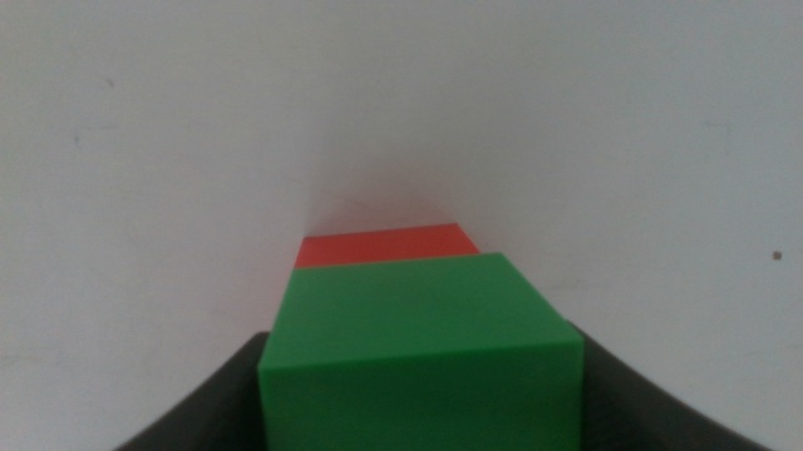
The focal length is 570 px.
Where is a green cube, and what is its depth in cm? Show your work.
Position in the image: (422, 357)
Edge pixels: (264, 352), (581, 352)
Apparent span = 581 − 264 = 317 px
Actual span ≈ 5.4 cm
Depth = focal length × actual span / apparent span = 570 × 5.4 / 317 = 9.7 cm
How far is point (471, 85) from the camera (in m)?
0.174
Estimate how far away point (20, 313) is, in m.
0.177
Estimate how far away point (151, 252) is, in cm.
17.7
